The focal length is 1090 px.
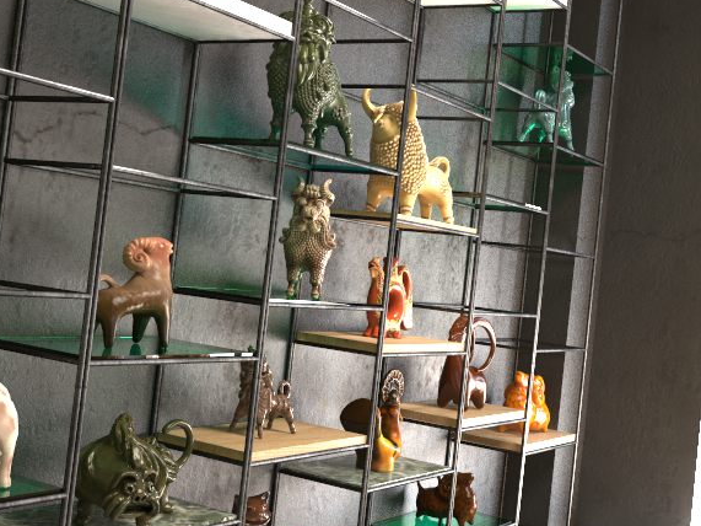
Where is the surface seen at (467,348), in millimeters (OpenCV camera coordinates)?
(333, 243, 3112)

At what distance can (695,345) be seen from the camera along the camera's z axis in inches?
160

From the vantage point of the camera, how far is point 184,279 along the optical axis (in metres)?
2.46

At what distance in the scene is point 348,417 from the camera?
2888mm

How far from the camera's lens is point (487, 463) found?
3.98 meters

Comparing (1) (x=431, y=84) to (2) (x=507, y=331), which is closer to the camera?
(1) (x=431, y=84)

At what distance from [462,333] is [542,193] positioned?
1.01 metres

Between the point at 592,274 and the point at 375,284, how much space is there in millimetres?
1330

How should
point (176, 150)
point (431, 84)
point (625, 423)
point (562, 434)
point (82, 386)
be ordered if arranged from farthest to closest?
point (625, 423)
point (562, 434)
point (431, 84)
point (176, 150)
point (82, 386)

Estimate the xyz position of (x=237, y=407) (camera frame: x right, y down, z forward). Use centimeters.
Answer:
(-26, 33, 250)

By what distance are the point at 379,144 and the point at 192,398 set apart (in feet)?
2.72

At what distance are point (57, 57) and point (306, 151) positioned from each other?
56 centimetres

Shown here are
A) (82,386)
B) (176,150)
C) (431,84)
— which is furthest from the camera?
(431,84)

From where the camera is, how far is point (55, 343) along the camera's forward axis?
79.4 inches

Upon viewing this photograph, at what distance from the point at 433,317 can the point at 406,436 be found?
1.27 ft

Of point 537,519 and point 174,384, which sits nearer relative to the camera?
point 174,384

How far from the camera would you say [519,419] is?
3489 mm

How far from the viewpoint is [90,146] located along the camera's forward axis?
2.17m

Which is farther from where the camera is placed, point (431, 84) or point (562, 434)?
point (562, 434)

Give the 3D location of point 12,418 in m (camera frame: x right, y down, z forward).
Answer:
(-0.55, 0.25, 1.79)

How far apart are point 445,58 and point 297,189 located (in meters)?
1.15

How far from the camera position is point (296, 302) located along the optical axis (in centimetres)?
238

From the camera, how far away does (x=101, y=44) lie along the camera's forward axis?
217cm
